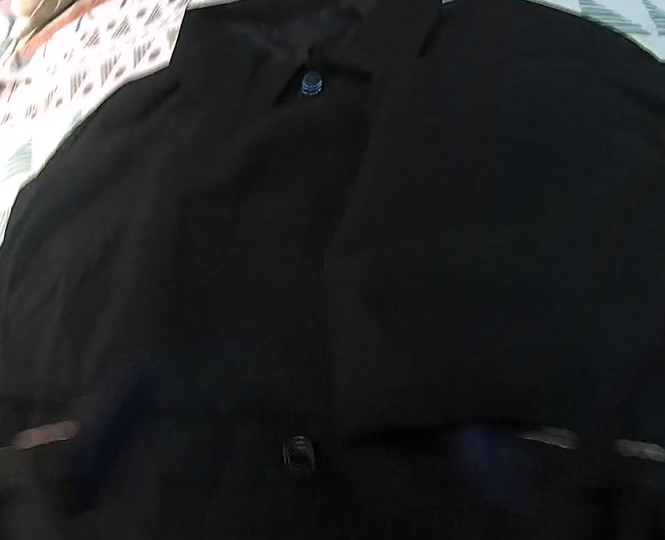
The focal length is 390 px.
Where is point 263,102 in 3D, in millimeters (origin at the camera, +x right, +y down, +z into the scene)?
(-43, -107, 230)

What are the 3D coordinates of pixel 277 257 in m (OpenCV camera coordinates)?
(-0.027, -0.006, 0.187)

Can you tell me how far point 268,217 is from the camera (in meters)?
0.20

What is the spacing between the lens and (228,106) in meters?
0.23

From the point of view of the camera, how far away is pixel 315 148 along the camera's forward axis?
21.2 centimetres

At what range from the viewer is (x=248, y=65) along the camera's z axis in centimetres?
24.1

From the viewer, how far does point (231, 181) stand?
0.20 metres

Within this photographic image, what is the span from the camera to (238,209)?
200mm

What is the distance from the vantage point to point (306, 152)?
0.693 ft

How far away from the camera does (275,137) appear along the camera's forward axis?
0.21 metres

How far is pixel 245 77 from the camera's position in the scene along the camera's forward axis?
0.782ft

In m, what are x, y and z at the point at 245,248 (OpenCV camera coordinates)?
(-0.043, -0.011, 0.190)
